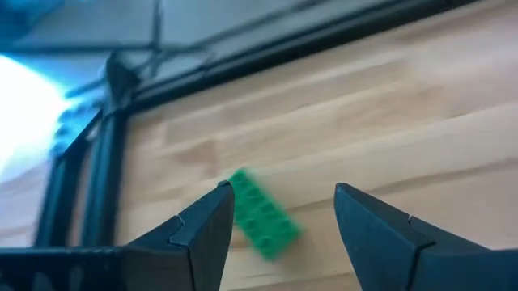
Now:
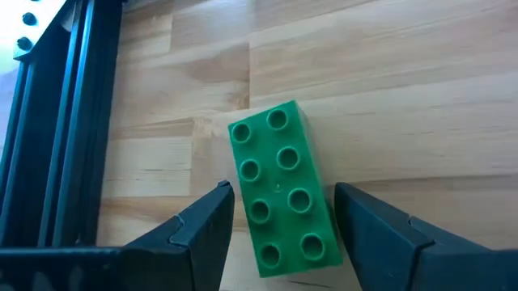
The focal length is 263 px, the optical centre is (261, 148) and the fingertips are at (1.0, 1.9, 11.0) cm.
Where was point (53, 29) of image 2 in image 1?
[80, 139]
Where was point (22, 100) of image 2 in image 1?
[54, 184]
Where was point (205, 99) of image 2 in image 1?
[187, 175]
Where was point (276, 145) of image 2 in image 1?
[242, 190]
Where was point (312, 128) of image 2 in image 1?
[263, 180]
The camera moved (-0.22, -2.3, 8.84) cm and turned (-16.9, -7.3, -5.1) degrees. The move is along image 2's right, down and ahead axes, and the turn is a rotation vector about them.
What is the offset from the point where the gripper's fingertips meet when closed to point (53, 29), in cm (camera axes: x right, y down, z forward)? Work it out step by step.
Same point in image 1: (80, 139)
Lens distortion: small
Corrected for the turn = (80, 139) rotated by (16.9, 7.3, 5.1) degrees = (121, 47)
Parallax in x = 121 - 53 = 68 px
Pixels from centre = 121 - 261 = -140 px
Depth = (focal length · move right - pixels from centre · move ahead) / parallax = (263 · (-0.22) - (-140) · 8.84) / 68 = (-57.86 - (-1237.6)) / 68 = 1179.74 / 68 = 17.3 cm
Right of the camera ≈ -13.8 cm
Down from the camera ≈ -8.0 cm
Offset = (right, down, depth) - fingertips = (-13.8, -8.0, 17.3) - (1.0, 1.9, 11.0) = (-14.8, -9.9, 6.3) cm
Between the fingers? no
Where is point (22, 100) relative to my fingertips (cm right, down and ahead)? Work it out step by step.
Same point in image 1: (54, 184)
Lens distortion: small
Corrected for the turn = (54, 184) rotated by (16.9, 7.3, 5.1) degrees = (103, 90)
Parallax in x = 103 - 22 = 81 px
Pixels from centre = 103 - 261 = -158 px
Depth = (focal length · move right - pixels from centre · move ahead) / parallax = (263 · (-0.22) - (-158) · 8.84) / 81 = (-57.86 - (-1396.72)) / 81 = 1338.86 / 81 = 16.5 cm
Right of the camera ≈ -15.2 cm
Down from the camera ≈ -3.0 cm
Offset = (right, down, depth) - fingertips = (-15.2, -3.0, 16.5) - (1.0, 1.9, 11.0) = (-16.2, -4.9, 5.5) cm
Between the fingers? no
